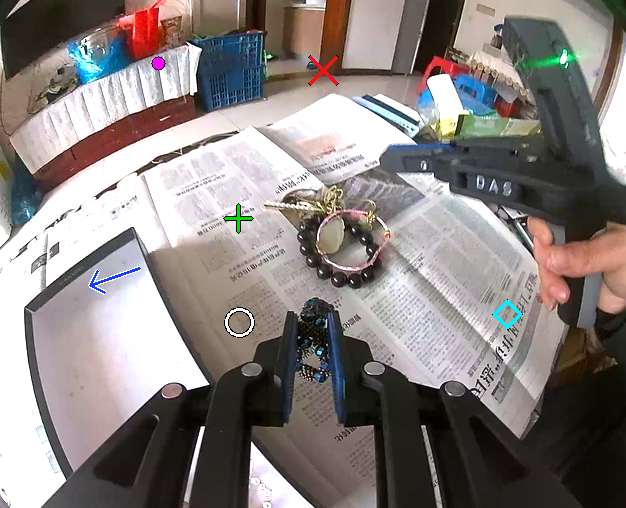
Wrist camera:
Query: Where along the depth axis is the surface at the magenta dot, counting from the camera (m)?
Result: approx. 0.898 meters
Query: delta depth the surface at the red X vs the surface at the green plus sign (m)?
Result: approx. 1.871 meters
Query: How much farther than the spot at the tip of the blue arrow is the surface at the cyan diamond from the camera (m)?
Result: approx. 0.029 meters
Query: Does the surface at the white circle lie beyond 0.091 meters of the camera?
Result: yes
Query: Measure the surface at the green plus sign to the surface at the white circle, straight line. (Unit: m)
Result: approx. 0.118 meters
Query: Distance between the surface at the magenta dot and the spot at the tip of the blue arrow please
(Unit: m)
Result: approx. 1.386 meters
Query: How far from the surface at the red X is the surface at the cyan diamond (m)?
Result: approx. 2.723 meters
